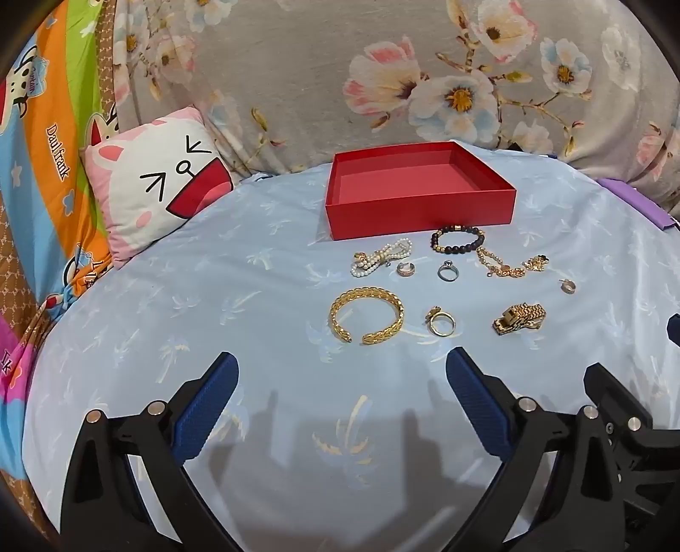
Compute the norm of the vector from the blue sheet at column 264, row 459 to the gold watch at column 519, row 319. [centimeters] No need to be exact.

About 20 cm

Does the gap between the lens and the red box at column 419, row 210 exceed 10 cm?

Yes

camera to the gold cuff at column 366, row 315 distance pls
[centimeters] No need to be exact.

About 21 cm

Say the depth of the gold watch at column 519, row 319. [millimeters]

About 160 mm

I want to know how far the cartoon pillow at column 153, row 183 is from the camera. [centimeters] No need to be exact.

About 43 cm

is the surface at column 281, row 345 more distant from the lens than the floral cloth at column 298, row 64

No

